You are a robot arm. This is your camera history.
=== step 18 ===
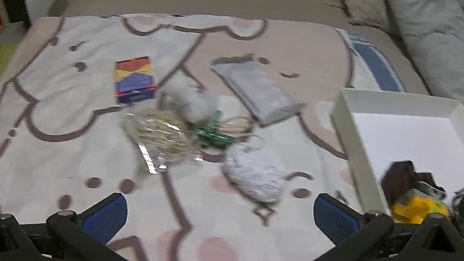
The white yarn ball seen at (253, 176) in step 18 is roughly 1.8 inches across.
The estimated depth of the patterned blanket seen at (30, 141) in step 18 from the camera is 13.3 inches.
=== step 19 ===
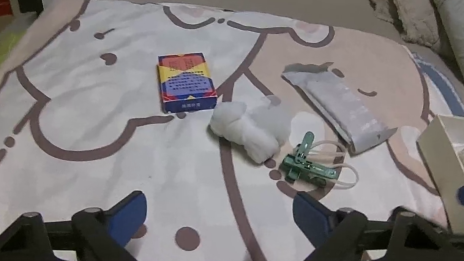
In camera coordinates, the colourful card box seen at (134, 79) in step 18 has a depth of 16.6 inches.
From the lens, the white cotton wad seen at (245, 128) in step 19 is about 10.3 inches away.
